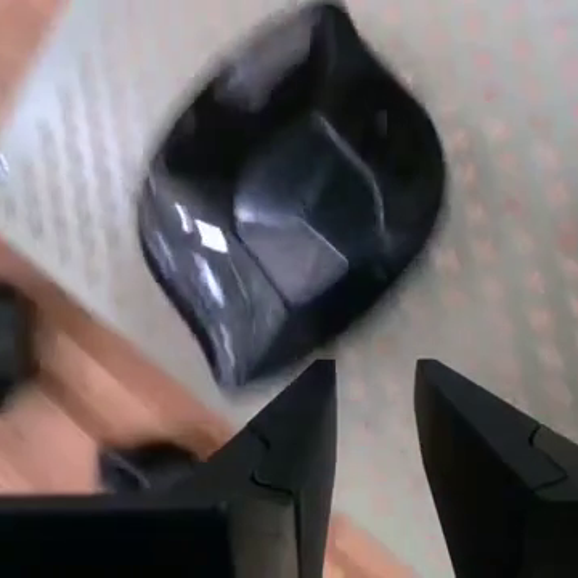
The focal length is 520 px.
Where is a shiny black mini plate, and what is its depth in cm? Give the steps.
Position in the image: (289, 209)
Edges: (163, 290), (408, 93)
Size in the image = √((408 - 163)² + (290 - 93)²) = 314 px
Actual size ≈ 8.8 cm
Distance = focal length · actual size / size in the image = 520 · 8.8 / 314 = 14.6 cm
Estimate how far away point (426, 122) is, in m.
0.137
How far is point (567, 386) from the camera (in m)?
0.143
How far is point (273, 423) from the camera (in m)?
0.074
